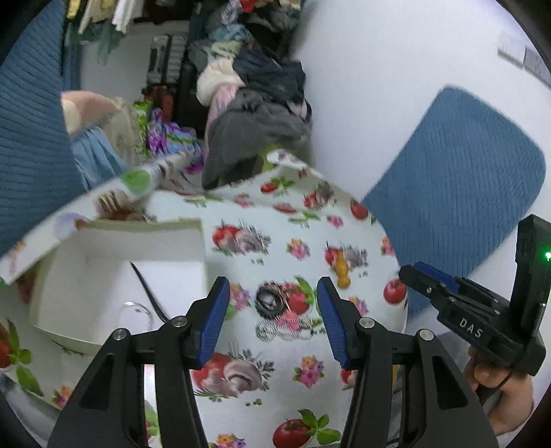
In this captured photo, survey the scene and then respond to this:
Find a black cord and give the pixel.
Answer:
(146, 288)

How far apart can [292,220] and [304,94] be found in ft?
2.99

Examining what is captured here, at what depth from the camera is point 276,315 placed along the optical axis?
323 mm

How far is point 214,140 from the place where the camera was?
2.800 feet

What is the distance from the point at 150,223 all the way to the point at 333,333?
0.26 m

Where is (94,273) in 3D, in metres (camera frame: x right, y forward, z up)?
(-0.309, 0.263, -0.079)

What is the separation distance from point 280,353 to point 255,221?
0.28 metres

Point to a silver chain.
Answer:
(284,331)

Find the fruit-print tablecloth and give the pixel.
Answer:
[286, 386]

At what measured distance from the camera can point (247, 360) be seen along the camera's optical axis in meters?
0.26

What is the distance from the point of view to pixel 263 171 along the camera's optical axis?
816 mm

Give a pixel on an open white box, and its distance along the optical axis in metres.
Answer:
(117, 272), 0.283 metres

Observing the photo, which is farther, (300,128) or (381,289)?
(300,128)

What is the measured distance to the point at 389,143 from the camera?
540 millimetres

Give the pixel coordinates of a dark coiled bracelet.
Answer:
(269, 301)

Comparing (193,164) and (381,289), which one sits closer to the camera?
(381,289)

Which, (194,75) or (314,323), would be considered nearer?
(314,323)

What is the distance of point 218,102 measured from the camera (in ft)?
3.11

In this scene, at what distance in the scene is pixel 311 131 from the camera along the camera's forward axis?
0.96 m

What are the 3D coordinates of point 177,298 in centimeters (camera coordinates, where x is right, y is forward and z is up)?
(-14.8, 29.3, -11.0)

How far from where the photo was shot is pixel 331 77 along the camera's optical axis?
0.77 m

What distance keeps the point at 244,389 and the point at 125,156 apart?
32.79 inches
